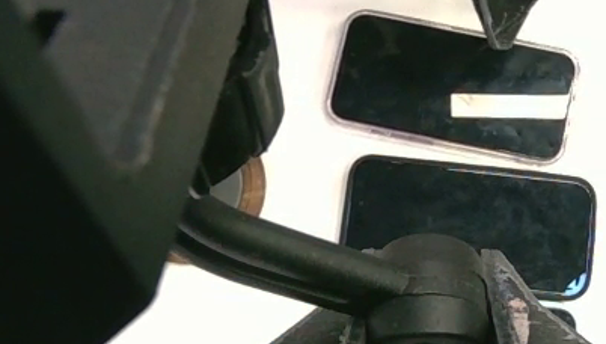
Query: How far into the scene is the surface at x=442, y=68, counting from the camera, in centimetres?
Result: It's 40.1 cm away.
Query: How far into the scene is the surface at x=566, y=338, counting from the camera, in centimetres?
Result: It's 8.7 cm away.
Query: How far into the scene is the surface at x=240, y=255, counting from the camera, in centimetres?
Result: It's 9.0 cm away.
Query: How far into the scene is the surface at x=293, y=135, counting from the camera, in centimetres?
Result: It's 42.1 cm away.
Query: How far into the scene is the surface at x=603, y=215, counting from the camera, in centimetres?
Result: It's 36.9 cm away.
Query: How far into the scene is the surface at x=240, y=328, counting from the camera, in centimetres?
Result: It's 40.7 cm away.
